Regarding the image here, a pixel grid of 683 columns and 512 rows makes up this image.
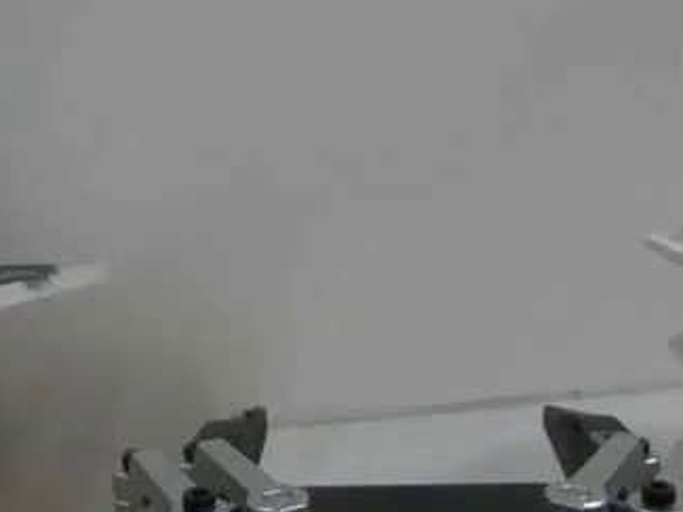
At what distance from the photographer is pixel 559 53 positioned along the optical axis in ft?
2.217

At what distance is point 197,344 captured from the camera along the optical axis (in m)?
0.780

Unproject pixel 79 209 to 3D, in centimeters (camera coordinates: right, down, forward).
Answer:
(-29.4, -5.2, 79.0)

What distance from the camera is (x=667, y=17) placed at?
65.3 centimetres

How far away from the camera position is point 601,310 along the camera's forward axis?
69.5 centimetres

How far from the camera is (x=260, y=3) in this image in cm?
72.8

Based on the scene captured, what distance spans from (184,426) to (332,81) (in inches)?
16.44

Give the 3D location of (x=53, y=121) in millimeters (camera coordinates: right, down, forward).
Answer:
(-321, -151, 786)

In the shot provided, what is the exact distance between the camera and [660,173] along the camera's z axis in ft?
2.197

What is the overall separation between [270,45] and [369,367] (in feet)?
1.171

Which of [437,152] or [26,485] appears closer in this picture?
[437,152]

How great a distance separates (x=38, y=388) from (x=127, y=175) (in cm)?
27.4

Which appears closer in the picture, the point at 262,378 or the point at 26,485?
the point at 262,378

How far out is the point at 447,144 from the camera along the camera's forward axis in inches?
27.81

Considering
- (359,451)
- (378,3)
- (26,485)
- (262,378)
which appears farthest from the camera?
(26,485)

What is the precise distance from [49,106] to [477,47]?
47.4cm

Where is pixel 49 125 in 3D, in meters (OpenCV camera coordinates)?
(-0.326, -0.146, 0.787)

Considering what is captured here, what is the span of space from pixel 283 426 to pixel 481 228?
0.307 metres

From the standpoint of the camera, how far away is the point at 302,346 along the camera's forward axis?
0.758m

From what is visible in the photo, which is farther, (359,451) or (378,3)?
(378,3)

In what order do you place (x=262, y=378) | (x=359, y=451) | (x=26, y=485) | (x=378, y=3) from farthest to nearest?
(x=26, y=485) > (x=262, y=378) > (x=378, y=3) > (x=359, y=451)

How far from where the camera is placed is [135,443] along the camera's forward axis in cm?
80.6

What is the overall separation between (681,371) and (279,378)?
0.421 metres
